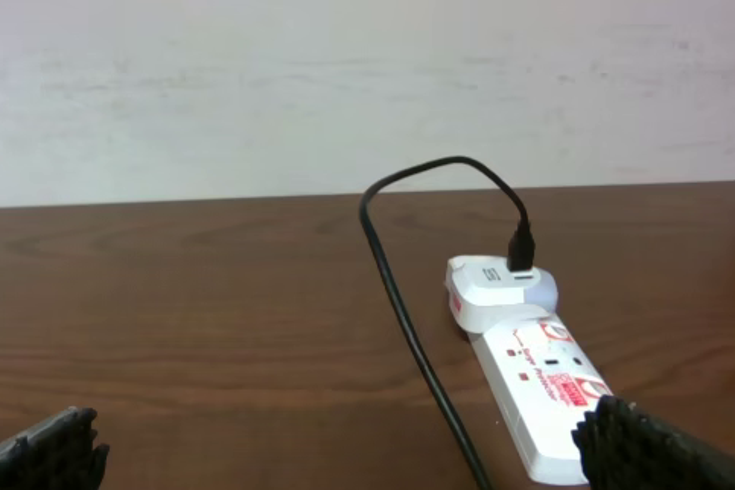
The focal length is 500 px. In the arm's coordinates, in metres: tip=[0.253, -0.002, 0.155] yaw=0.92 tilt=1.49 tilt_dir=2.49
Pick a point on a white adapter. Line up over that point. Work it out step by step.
White adapter: at (547, 381)
Going straight down, the gripper lands: below the image
Offset right in the image ≈ 0.129 m
Offset up in the image ≈ 0.165 m
Image right, in the arm's axes = (cos(yaw), sin(yaw)) = (cos(0.92), sin(0.92)) = (0.606, 0.796)
Image up, in the arm's axes = (-sin(yaw), cos(yaw)) = (-0.796, 0.606)
Move = offset right × image right + offset up × image up = 0.129 × (0.606, 0.796) + 0.165 × (-0.796, 0.606) = (-0.053, 0.203) m
Goal = tip + move = (0.253, -0.002) + (-0.053, 0.203) = (0.200, 0.201) m
Distance to move = √((-0.053)² + 0.203²) = 0.210 m
Lined up to begin with (within 0.02 m)? 0.210 ≥ 0.02, so no
